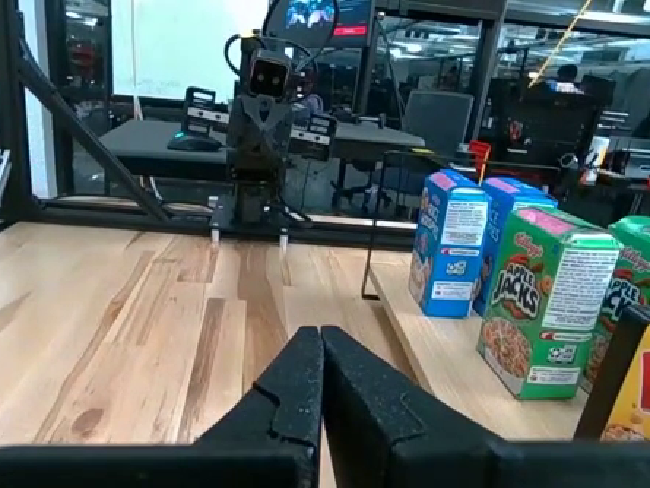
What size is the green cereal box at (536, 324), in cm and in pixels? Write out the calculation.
True size ≈ 13.3 cm
Endpoints: (515, 395), (569, 215)
Apparent size = √((569 - 515)² + (395 - 215)²) = 188 px
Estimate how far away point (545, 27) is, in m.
3.66
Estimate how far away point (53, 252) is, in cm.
63.3
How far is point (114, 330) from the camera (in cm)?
46.6
